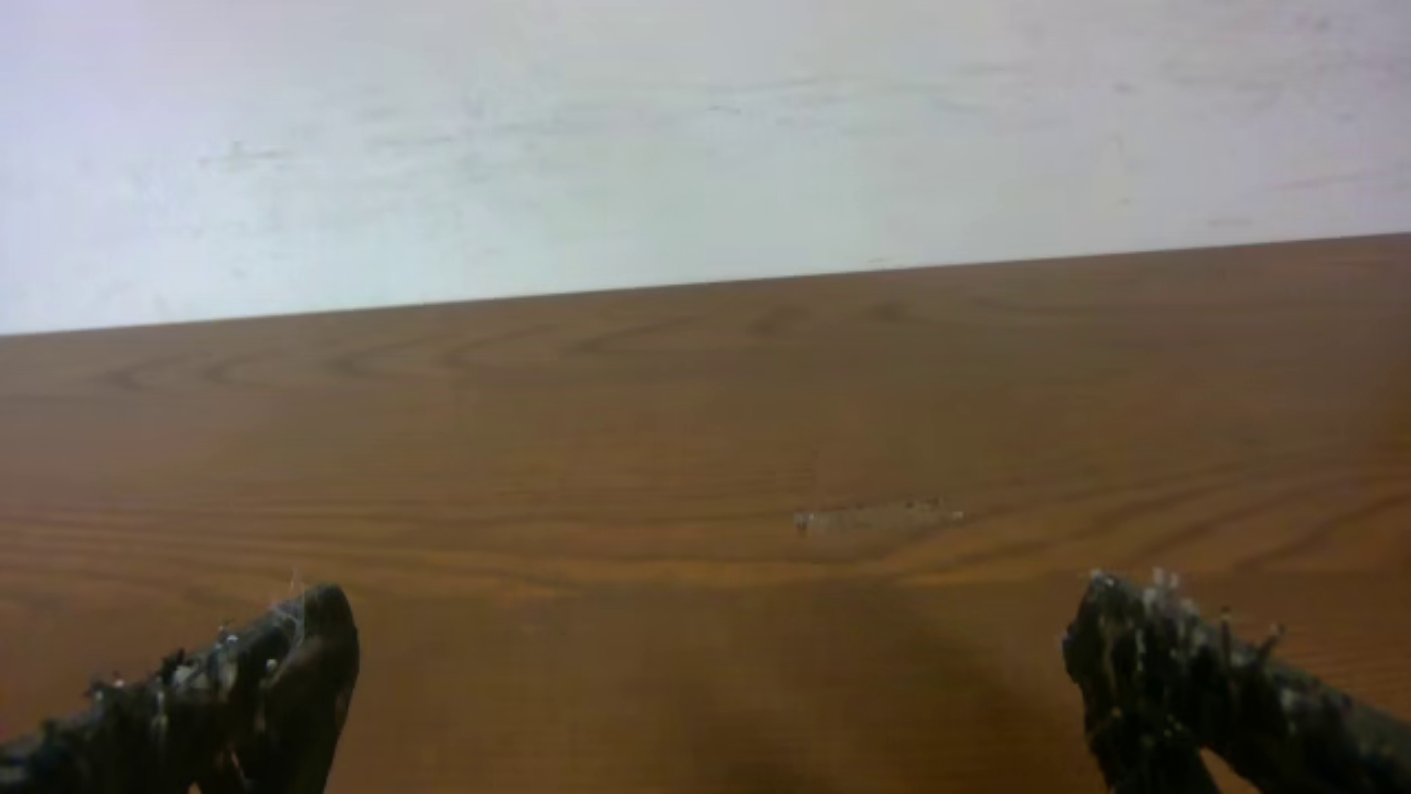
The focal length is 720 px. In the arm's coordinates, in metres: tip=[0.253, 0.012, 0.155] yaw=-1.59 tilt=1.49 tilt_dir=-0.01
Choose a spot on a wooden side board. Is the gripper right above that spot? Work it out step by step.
Wooden side board: at (536, 464)
Going straight down, the gripper lands: below the picture
Error right in the picture ≈ -0.117 m
Error up in the picture ≈ 0.278 m
Picture right, in the arm's axes = (cos(yaw), sin(yaw)) = (cos(-1.59), sin(-1.59)) = (-0.019, -1.000)
Picture up, in the arm's axes = (-sin(yaw), cos(yaw)) = (1.000, -0.019)
Move = error right * picture right + error up * picture up = -0.117 * (-0.019, -1.000) + 0.278 * (1.000, -0.019) = (0.280, 0.112) m
New position = tip + move = (0.253, 0.012) + (0.280, 0.112) = (0.533, 0.124) m
Distance to move = sqrt(0.280^2 + 0.112^2) = 0.302 m
Lined up (within 0.02 m)? 0.302 >= 0.02, so no
